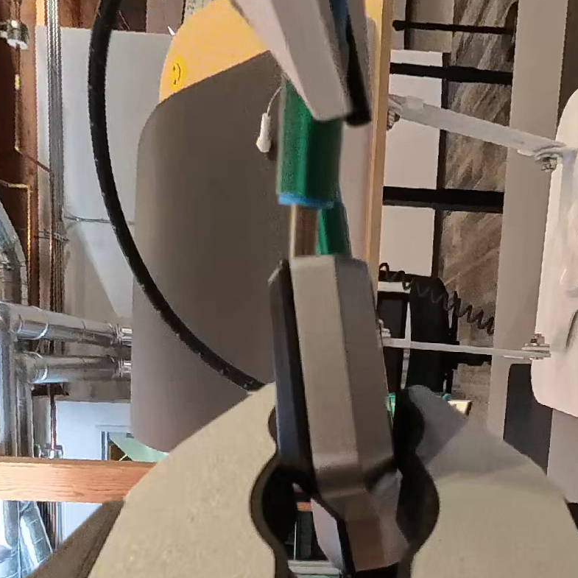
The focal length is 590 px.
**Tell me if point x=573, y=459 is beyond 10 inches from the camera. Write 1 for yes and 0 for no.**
1

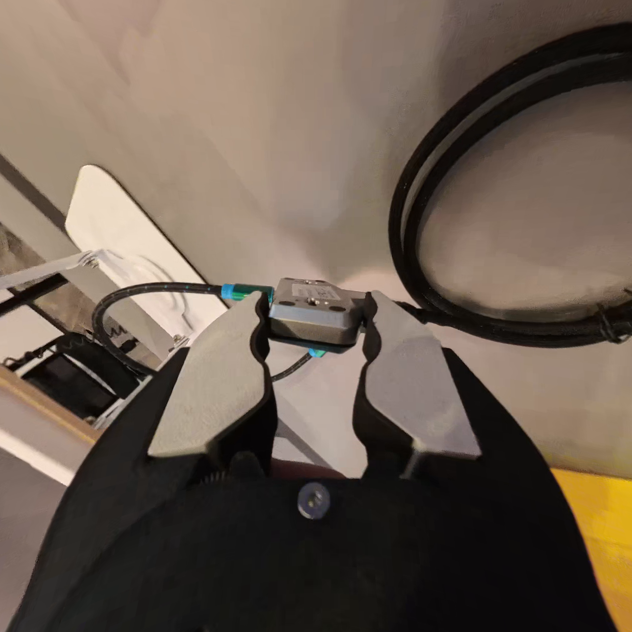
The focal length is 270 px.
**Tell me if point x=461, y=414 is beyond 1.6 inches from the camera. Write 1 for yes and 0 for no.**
1

